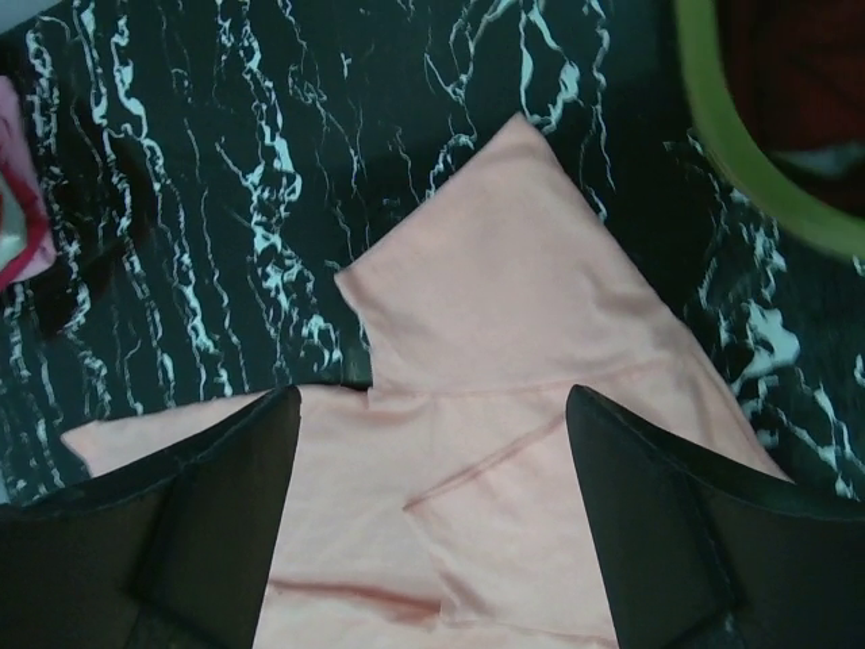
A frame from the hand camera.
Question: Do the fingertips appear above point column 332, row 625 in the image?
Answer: yes

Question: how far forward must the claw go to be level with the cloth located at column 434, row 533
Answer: approximately 6.4 cm

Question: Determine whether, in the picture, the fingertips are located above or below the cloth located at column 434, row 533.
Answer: above

